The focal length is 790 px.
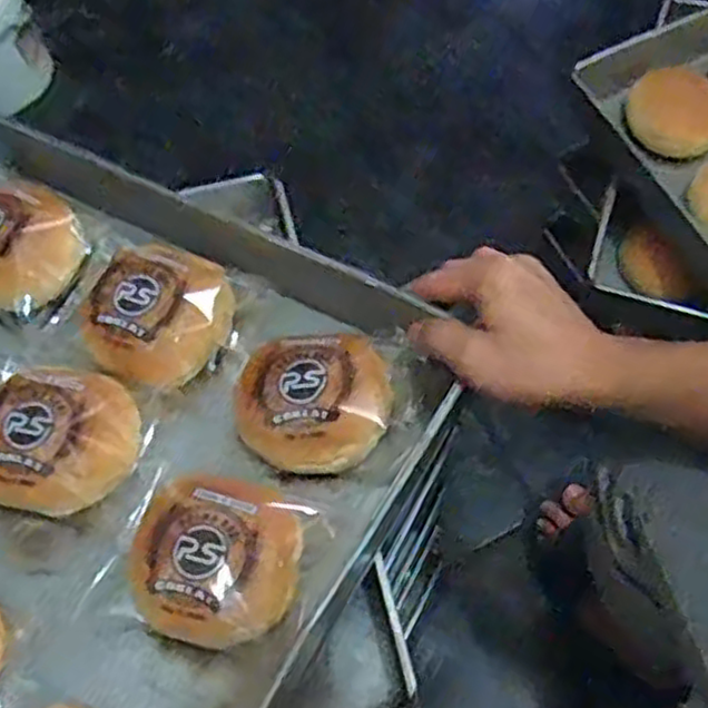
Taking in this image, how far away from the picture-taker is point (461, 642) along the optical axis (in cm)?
92.0

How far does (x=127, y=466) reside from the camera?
1.594 feet

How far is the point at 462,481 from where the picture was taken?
0.966 m

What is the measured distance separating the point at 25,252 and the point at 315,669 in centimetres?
33.3

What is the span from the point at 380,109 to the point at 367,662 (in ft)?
3.802

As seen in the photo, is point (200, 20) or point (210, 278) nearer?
point (210, 278)

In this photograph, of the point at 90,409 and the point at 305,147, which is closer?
the point at 90,409

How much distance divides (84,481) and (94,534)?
3.7 cm

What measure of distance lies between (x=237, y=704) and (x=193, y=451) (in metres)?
0.155

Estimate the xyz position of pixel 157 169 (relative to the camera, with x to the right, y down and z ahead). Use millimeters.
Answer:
(-355, -333, 1492)

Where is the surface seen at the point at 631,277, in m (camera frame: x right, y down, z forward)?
(0.293, -0.080, 0.818)

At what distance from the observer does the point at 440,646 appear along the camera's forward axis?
3.006ft

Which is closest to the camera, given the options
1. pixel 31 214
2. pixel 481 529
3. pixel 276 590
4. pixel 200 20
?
pixel 276 590

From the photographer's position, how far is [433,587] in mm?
937

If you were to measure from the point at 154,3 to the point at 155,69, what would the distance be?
121 millimetres

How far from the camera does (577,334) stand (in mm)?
429

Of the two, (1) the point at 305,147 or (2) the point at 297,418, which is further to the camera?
(1) the point at 305,147

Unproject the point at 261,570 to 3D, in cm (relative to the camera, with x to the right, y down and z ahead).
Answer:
(-5.1, 11.9, 43.2)

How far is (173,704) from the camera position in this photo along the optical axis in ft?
1.428

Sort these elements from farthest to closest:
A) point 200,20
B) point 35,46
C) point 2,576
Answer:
point 200,20 → point 35,46 → point 2,576

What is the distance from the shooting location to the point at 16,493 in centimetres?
47.7

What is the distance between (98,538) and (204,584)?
0.310 feet

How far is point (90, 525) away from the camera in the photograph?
0.495 metres
